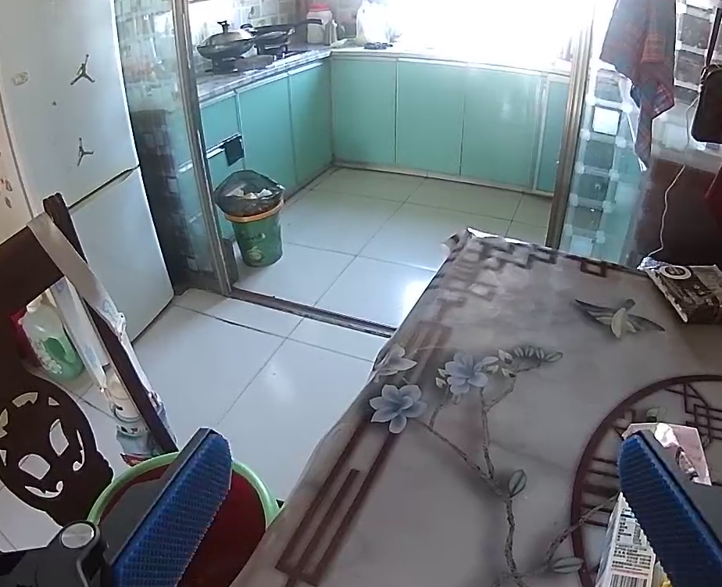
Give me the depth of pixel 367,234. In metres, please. That's 2.303 m.
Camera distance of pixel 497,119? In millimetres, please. About 2409 mm.
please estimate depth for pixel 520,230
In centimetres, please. That's 225.6 cm.
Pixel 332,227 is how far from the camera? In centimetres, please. Roughly 238.6 cm from the viewpoint.
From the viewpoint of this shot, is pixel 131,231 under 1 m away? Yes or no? No
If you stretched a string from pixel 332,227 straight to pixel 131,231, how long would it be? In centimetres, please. The distance is about 103.4 cm.
